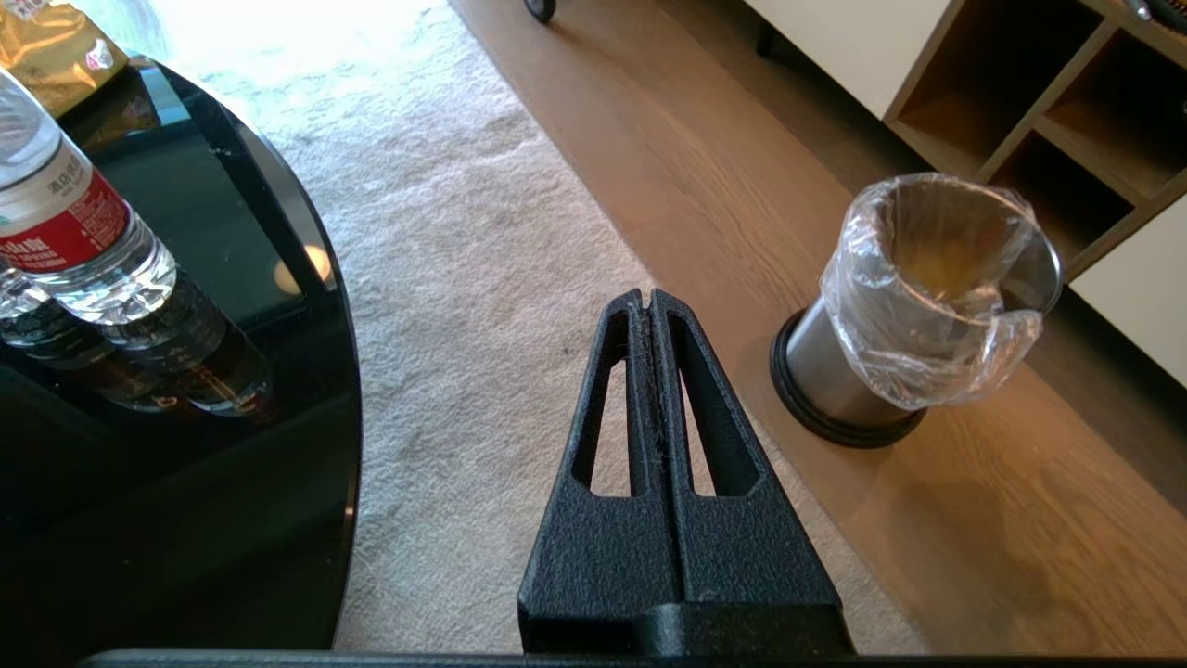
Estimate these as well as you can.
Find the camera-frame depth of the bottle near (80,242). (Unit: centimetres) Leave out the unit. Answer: 32.2
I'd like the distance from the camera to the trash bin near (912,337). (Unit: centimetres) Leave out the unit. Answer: 60.4
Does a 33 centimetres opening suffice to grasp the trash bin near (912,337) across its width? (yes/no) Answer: yes
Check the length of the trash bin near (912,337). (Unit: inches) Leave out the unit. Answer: 14.4
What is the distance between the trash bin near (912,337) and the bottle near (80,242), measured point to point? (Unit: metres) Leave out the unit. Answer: 0.661
